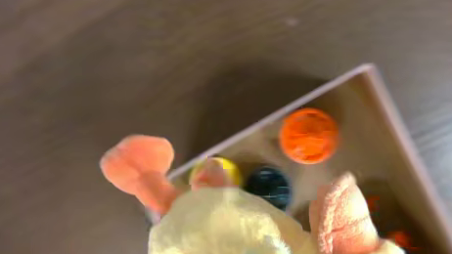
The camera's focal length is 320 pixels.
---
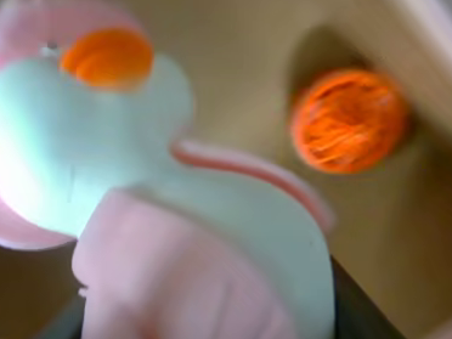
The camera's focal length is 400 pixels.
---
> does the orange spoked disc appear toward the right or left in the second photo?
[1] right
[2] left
[1] right
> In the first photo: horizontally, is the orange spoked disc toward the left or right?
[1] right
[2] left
[1] right
